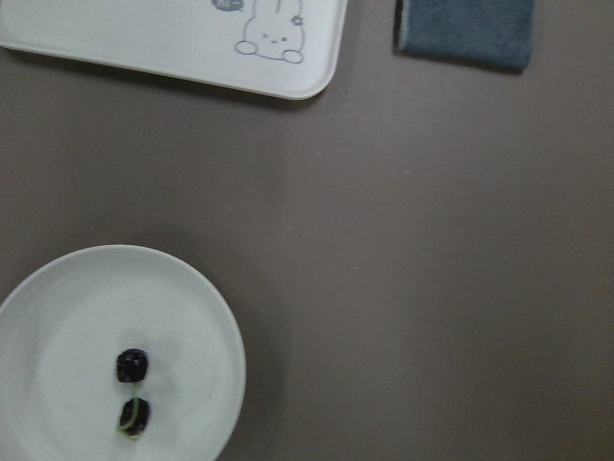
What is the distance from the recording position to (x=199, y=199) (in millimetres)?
376

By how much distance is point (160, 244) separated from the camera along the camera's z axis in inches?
14.58

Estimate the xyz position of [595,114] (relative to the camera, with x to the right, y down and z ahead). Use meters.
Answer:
(0.263, -0.105, 0.405)

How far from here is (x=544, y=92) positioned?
40.4cm

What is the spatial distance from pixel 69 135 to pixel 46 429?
0.780ft

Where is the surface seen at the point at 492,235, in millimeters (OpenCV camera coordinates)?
(162, 6, 389)

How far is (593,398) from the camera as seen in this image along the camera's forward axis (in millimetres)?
382

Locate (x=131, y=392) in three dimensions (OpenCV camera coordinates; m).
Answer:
(-0.141, 0.131, 0.355)

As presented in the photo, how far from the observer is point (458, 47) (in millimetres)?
397

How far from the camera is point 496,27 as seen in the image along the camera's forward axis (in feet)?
1.312

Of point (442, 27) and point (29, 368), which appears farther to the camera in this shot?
point (442, 27)

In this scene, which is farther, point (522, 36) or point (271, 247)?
point (522, 36)

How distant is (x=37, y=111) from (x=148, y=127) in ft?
0.305

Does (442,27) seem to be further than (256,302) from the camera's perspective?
Yes

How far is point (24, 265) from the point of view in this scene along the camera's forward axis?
0.362 metres

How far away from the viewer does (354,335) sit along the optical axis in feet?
1.224

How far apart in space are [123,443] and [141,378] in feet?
0.177

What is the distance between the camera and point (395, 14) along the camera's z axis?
40.3 centimetres

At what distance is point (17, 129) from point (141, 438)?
275 mm

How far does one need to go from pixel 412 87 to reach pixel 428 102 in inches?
0.77

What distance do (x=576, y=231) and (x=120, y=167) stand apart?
0.401 meters
